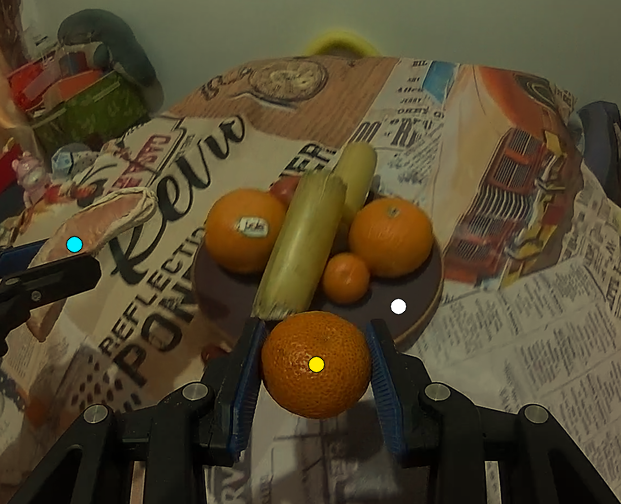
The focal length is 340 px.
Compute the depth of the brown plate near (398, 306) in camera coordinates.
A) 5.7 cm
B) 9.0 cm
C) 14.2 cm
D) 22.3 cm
D)

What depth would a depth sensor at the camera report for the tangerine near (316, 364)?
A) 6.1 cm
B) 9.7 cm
B)

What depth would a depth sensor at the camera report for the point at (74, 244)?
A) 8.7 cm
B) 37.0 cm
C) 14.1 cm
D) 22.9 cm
C)

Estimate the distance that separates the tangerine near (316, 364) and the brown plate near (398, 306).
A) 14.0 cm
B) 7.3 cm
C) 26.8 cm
A)

